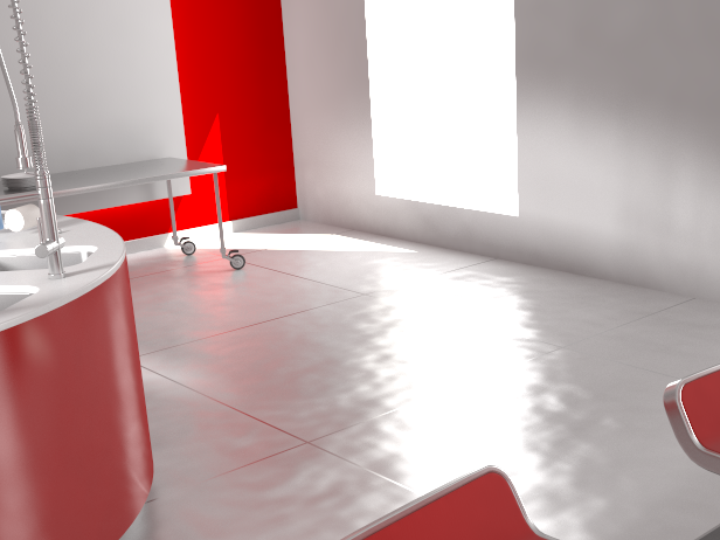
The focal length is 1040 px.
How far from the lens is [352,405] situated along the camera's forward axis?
4346mm

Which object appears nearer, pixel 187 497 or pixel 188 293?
pixel 187 497

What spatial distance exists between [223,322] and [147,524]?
2307 millimetres

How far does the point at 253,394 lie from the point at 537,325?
156 cm

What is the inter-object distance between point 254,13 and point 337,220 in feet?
5.40

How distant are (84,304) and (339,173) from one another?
4986 mm

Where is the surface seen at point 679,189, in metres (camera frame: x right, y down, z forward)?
(1.72, -0.43, 5.49)

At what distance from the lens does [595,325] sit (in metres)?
5.18

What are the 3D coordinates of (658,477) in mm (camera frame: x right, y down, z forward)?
(1026, 713, 3484)

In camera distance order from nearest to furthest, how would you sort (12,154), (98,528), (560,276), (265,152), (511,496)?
(511,496), (98,528), (560,276), (12,154), (265,152)

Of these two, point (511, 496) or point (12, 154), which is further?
point (12, 154)

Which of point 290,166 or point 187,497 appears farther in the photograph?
point 290,166

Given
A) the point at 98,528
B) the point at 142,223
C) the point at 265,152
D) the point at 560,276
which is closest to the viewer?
the point at 98,528

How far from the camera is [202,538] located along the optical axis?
3306 millimetres

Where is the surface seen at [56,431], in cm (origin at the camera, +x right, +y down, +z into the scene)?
(-82, 44, 284)

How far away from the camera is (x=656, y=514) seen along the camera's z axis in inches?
127

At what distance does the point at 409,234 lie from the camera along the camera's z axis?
7339 millimetres

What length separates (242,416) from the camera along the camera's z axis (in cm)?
430

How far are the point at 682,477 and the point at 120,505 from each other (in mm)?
1851

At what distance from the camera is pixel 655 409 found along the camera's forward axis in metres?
4.07

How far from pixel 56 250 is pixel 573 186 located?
3720mm

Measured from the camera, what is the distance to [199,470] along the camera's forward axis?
12.5ft

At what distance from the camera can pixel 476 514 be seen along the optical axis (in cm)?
165
